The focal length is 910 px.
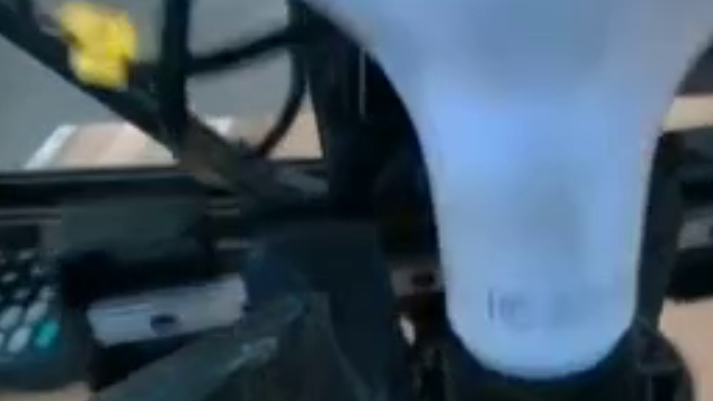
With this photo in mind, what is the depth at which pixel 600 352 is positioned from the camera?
15.5 cm

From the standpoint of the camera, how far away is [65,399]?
478 mm

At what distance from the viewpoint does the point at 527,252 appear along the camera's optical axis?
13.9 cm

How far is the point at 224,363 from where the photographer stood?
87mm

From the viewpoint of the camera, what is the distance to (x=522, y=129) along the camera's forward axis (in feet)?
0.392

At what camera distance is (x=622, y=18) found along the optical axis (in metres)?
0.101

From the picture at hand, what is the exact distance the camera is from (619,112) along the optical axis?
11.7 cm

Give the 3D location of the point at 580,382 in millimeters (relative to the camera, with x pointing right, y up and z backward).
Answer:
(40, -33, -158)

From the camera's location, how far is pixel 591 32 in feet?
0.339

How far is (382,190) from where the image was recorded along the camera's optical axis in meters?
0.207
